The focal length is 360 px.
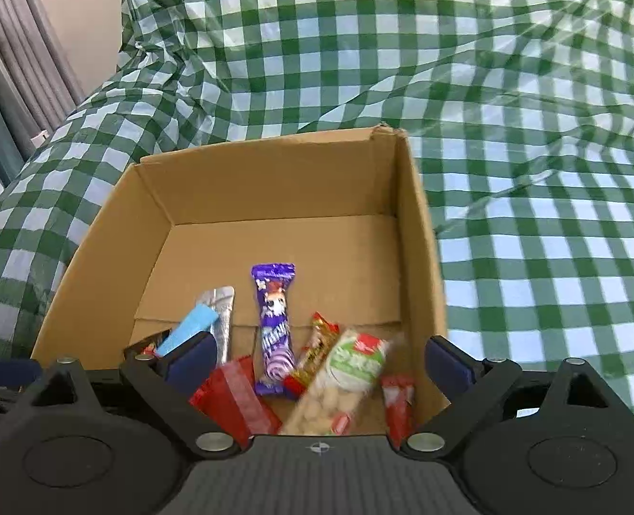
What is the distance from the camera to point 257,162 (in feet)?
1.08

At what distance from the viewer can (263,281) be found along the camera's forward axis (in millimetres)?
299

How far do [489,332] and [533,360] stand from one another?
50 millimetres

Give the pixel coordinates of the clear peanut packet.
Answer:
[343, 383]

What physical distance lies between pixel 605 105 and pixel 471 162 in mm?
265

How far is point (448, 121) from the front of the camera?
1.433ft

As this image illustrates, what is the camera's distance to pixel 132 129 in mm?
406

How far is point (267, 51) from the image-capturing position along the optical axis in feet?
1.61

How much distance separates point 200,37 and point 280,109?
189 millimetres

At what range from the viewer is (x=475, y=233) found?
1.188 feet

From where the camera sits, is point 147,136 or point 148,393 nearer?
point 148,393

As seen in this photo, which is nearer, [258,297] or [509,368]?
[509,368]

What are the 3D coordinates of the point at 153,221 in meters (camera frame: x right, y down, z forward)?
(-0.182, -0.040, 0.369)

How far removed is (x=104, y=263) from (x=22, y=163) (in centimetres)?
60.5

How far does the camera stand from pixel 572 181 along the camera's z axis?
1.236 feet

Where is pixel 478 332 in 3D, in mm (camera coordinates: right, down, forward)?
(143, 67, 291)

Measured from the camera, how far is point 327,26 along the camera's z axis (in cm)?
45.9

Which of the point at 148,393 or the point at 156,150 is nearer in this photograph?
the point at 148,393
